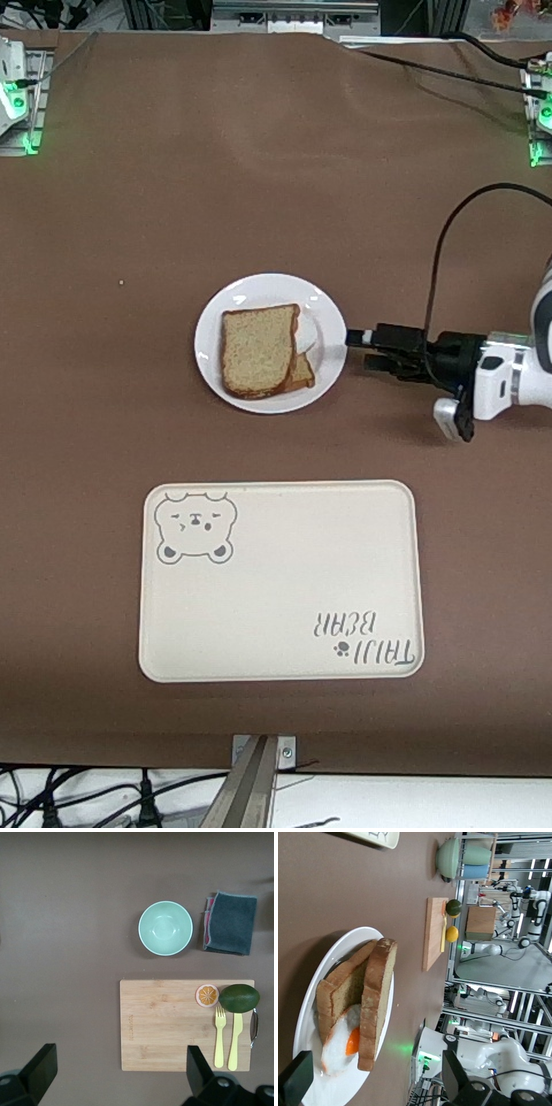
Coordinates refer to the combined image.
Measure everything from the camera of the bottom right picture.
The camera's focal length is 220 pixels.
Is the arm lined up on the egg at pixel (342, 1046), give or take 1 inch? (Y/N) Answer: N
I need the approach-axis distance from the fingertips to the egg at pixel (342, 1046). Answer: 7.6 centimetres
